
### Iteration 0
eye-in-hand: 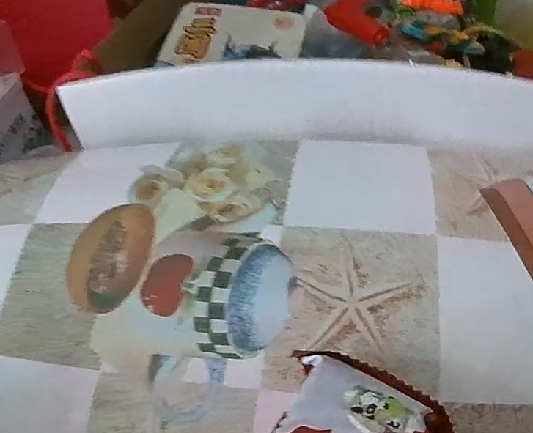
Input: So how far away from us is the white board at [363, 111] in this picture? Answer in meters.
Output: 0.219 meters.
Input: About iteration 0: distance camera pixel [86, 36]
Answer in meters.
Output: 0.334 meters.
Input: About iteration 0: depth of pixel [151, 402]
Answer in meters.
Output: 0.142 meters.

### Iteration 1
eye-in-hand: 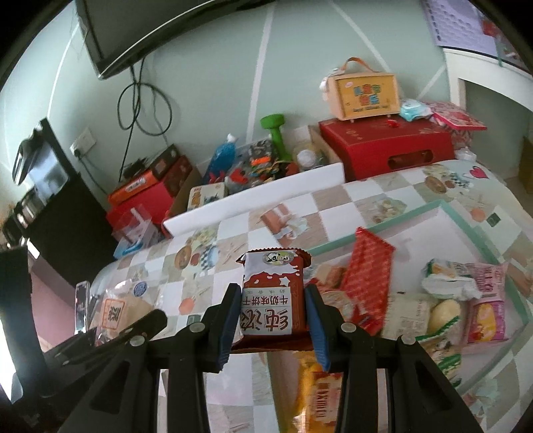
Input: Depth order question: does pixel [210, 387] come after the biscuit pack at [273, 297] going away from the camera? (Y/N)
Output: Y.
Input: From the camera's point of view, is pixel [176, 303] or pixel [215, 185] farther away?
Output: Pixel [215, 185].
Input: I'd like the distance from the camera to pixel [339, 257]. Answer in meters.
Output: 0.256 meters.
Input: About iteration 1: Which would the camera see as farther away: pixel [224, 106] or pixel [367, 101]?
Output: Pixel [224, 106].
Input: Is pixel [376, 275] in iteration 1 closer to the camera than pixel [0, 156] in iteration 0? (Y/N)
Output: Y.
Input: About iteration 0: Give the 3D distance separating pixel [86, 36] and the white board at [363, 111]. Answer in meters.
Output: 0.247 meters.
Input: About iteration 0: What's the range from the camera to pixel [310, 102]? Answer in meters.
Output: 0.223 meters.
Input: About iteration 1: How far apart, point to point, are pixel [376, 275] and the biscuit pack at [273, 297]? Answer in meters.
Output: 0.140 meters.
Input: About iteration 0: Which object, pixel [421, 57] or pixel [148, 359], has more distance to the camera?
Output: Pixel [421, 57].
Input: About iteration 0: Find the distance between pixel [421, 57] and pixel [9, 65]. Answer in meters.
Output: 0.347 meters.
